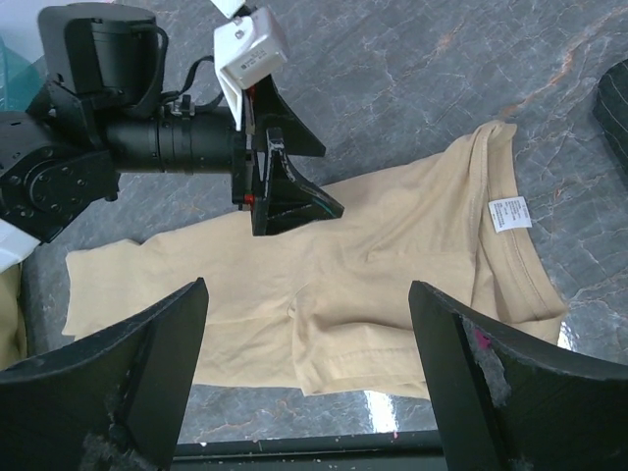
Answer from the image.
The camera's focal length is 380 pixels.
How wide should I open the fingers to get around the small white label near [508, 213]? Answer: 3.0 cm
Could you check which is nearer to the camera, the tan cloth near [308, 314] or the dark grey striped cloth near [611, 100]? Answer: the dark grey striped cloth
How much distance separates the camera from the small white label near [508, 213]? Answer: 33.7 cm
